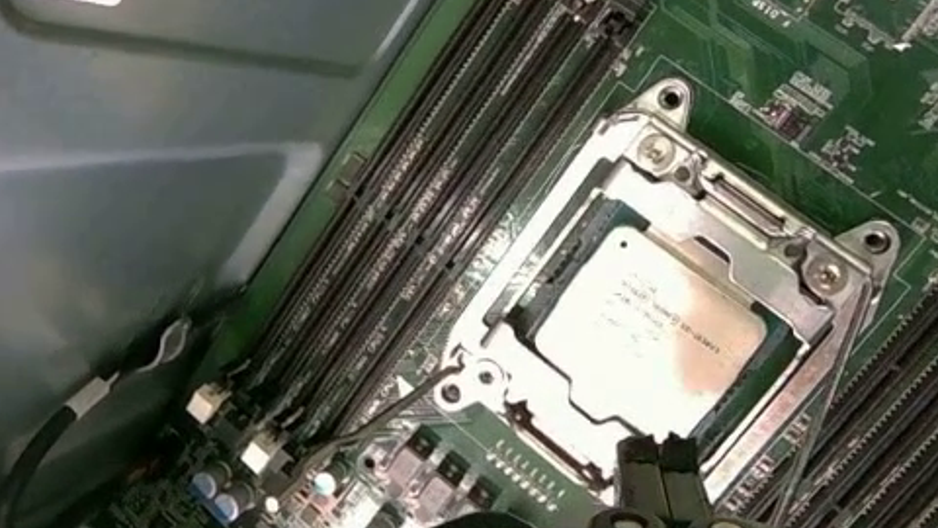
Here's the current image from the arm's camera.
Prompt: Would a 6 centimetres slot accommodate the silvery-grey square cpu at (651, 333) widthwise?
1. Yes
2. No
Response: 1

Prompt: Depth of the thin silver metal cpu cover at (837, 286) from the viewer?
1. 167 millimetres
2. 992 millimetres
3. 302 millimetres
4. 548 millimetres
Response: 1

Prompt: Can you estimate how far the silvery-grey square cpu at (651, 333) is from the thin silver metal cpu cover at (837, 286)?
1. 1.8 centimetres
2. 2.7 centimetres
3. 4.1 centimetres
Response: 3

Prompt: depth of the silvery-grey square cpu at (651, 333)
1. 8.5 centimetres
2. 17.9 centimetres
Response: 2

